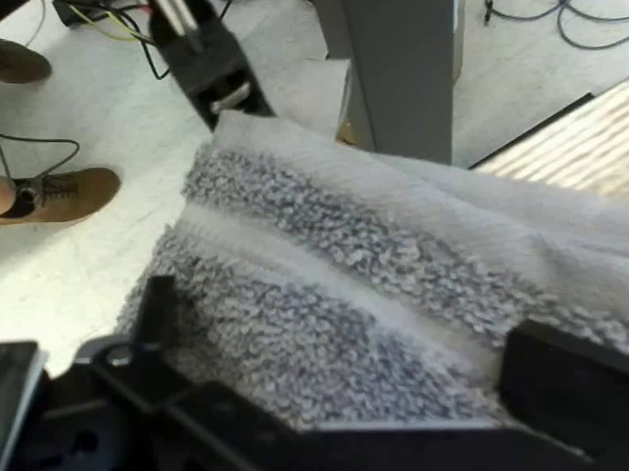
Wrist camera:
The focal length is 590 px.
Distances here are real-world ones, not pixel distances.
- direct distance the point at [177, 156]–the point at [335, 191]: 0.967 meters
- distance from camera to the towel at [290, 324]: 0.142 meters
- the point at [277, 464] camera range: 0.078 meters
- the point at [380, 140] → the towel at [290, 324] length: 0.424 meters
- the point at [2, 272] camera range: 1.063 meters
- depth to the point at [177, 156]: 1.076 meters
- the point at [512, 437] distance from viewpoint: 0.099 meters
